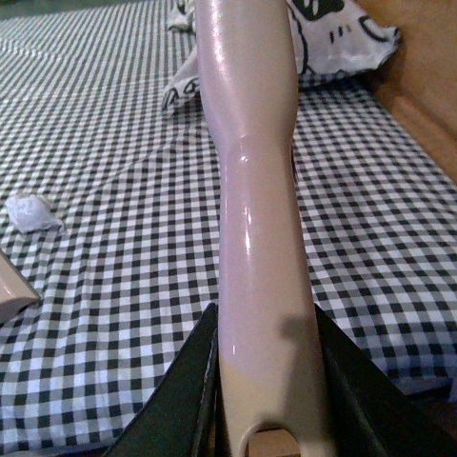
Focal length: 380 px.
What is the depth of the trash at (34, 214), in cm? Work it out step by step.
Actual size ≈ 4.8 cm
Edge pixels: (34, 194), (35, 230)
Size in the image = √((35 - 34)² + (230 - 194)²) = 36 px
Distance = focal length · actual size / size in the image = 380 · 4.8 / 36 = 50.7 cm
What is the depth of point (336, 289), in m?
0.41
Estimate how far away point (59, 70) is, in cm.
93.1
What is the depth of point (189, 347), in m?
0.08
